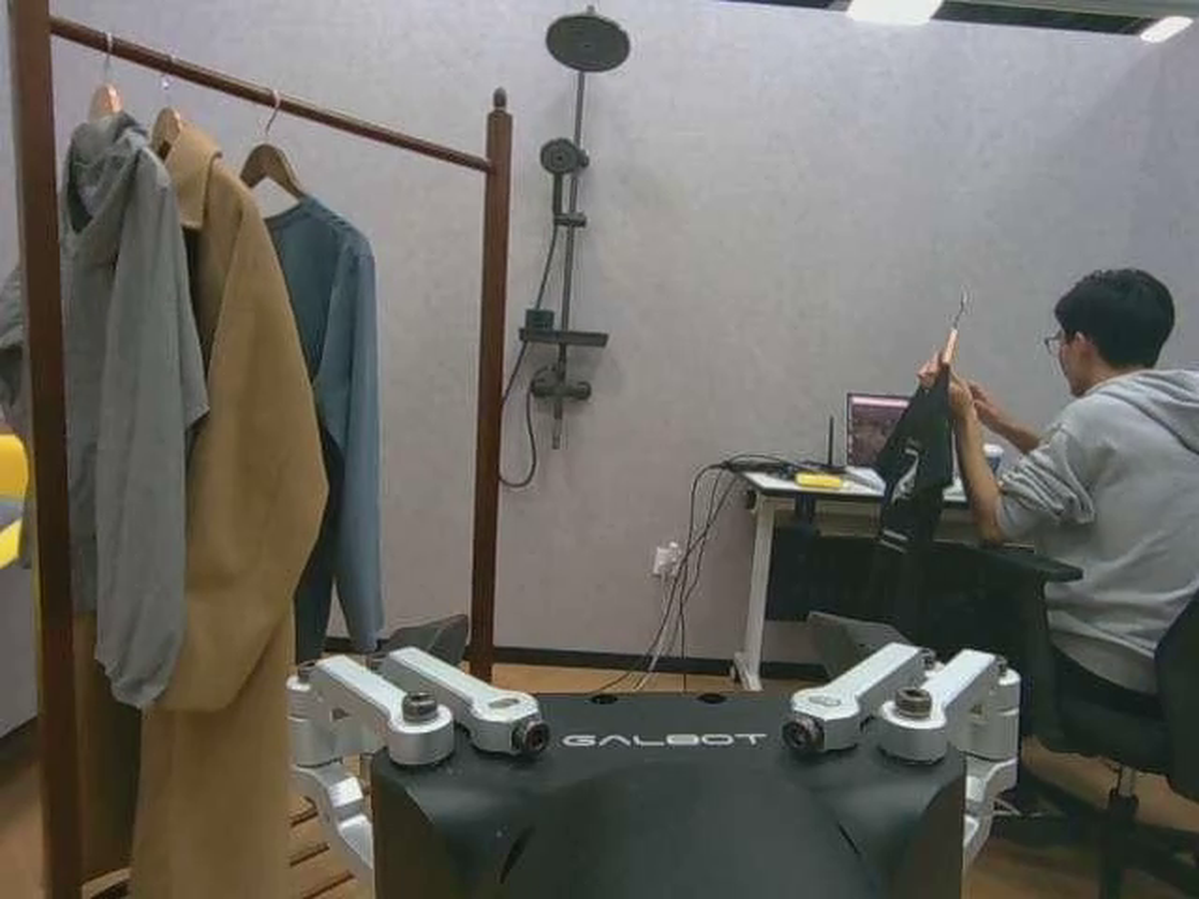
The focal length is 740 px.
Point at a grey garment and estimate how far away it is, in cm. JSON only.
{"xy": [132, 394], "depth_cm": 89.2}
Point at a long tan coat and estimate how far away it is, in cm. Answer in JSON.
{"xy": [235, 487], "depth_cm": 91.6}
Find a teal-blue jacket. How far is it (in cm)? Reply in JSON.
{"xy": [340, 401], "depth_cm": 107.3}
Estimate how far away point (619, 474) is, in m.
2.473
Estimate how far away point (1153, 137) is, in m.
2.332
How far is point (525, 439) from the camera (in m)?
2.447
